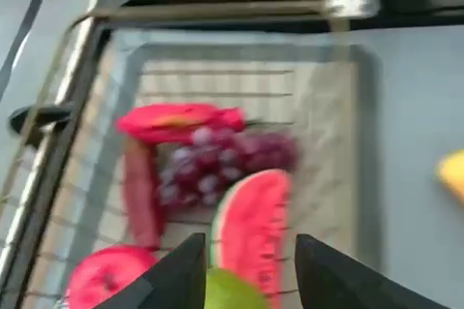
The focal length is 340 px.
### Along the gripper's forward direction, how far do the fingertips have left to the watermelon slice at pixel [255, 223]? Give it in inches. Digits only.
5.1

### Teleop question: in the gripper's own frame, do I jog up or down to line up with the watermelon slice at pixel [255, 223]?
down

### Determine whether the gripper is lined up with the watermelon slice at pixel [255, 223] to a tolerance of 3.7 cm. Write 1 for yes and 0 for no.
0

